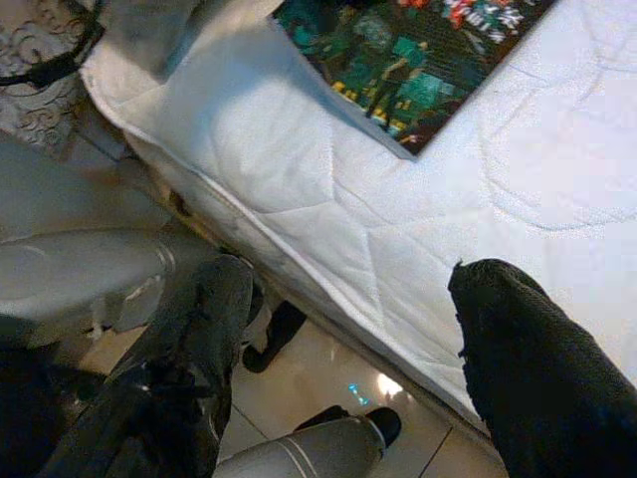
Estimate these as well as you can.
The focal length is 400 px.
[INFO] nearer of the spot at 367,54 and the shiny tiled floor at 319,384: spot at 367,54
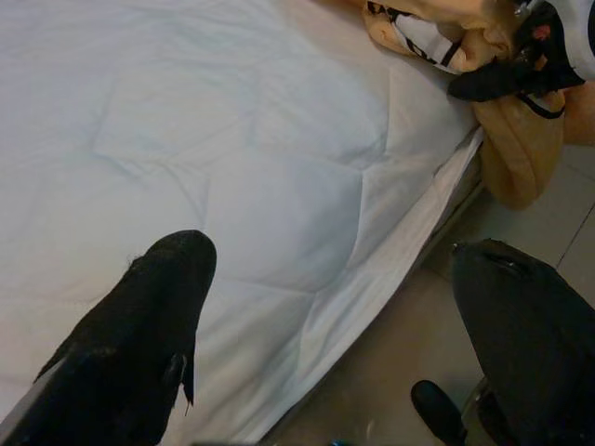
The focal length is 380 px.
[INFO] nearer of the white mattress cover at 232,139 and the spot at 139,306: spot at 139,306
